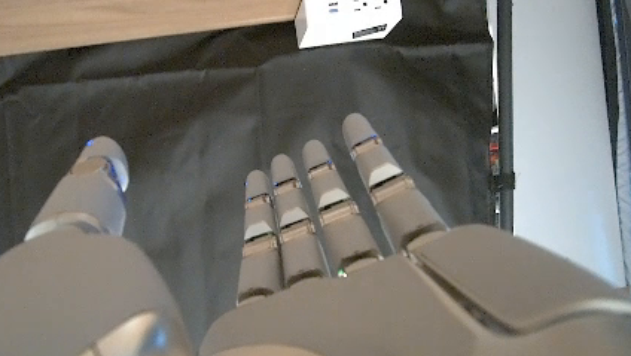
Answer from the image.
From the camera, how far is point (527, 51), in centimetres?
About 141.1 cm.
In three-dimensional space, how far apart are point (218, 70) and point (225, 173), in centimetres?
About 15.1 cm.
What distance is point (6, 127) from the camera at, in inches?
About 17.4 in.
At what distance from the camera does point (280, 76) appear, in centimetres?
About 52.7 cm.
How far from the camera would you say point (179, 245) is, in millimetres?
About 483 mm.
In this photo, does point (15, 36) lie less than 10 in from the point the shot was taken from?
No.
